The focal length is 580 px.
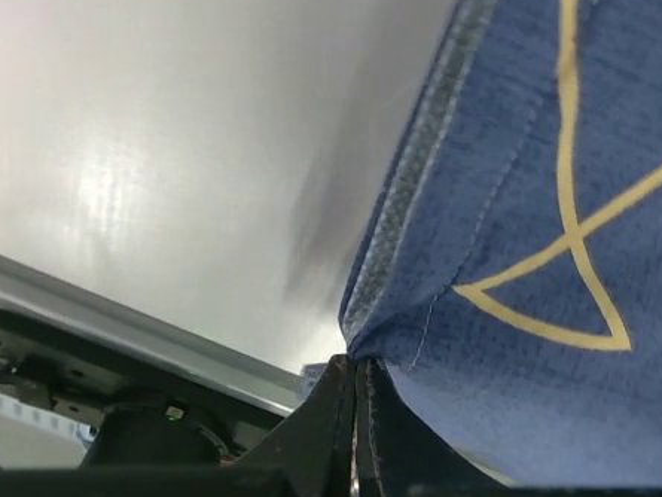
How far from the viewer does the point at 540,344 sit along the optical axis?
183 millimetres

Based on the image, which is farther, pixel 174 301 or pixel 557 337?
pixel 174 301

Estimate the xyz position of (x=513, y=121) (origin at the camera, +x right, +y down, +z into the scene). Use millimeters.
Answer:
(44, -31, 141)

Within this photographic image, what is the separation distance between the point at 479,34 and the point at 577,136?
35 mm

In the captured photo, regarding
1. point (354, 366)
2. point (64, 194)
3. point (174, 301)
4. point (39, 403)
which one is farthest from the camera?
point (39, 403)

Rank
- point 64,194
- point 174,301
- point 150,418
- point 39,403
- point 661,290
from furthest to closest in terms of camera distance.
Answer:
point 39,403, point 150,418, point 174,301, point 64,194, point 661,290

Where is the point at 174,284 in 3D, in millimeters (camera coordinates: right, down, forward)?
(-62, 15, 234)

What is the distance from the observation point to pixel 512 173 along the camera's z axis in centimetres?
14.9

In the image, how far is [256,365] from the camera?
0.26m

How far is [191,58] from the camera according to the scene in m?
0.16

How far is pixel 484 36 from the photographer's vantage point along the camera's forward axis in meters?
0.13

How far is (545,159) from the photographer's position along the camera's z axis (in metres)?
0.15

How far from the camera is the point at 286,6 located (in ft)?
0.48

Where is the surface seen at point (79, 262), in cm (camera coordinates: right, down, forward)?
(-10.1, 0.6, 23.7)

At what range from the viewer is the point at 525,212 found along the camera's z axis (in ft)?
0.51

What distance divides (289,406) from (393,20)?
189 mm

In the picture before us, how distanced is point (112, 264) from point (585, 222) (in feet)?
0.57

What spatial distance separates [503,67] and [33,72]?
13.5 centimetres

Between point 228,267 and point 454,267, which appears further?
point 228,267

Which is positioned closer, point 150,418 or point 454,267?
point 454,267

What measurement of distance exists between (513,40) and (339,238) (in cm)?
8.6

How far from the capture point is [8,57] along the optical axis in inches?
6.91

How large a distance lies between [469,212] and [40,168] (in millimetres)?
147
